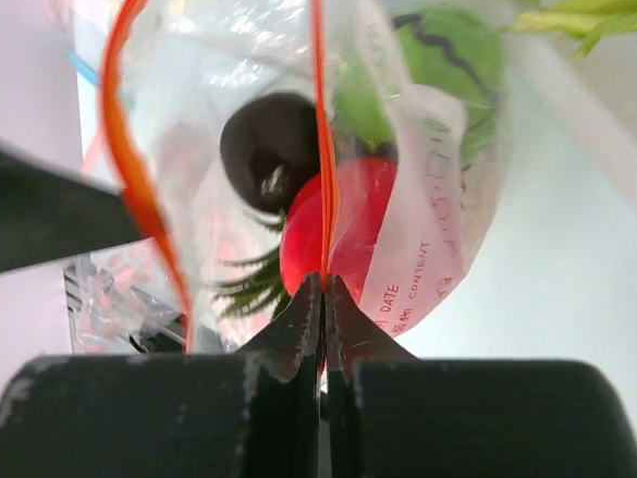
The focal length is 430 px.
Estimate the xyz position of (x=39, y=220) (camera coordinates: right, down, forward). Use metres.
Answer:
(-0.106, -0.007, 0.162)

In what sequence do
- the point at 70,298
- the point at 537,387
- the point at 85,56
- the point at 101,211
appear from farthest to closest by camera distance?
1. the point at 70,298
2. the point at 85,56
3. the point at 101,211
4. the point at 537,387

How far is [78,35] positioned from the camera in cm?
56.6

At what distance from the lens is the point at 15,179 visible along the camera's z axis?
5.91 inches

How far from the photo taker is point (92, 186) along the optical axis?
6.17 inches

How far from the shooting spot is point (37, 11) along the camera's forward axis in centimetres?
58.5

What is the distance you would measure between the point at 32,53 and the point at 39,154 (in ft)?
0.450

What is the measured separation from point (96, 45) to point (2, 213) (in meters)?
0.487

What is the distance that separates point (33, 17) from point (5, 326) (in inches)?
17.66

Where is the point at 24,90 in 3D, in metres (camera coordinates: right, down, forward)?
(-0.409, -0.206, 0.593)

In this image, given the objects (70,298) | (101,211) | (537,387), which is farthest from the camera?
(70,298)

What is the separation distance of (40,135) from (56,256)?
563 mm

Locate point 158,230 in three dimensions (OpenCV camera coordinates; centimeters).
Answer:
(-6.6, -0.3, 17.4)

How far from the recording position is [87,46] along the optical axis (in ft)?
1.836

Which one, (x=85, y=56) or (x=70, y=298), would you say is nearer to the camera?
(x=85, y=56)

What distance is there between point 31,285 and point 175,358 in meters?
0.770

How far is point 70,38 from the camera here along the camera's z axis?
1.904ft

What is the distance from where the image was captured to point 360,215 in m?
0.171

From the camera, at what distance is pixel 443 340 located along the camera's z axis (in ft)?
1.130

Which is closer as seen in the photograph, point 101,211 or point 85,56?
point 101,211

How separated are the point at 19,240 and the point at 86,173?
515 mm

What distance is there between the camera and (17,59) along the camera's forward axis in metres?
0.578
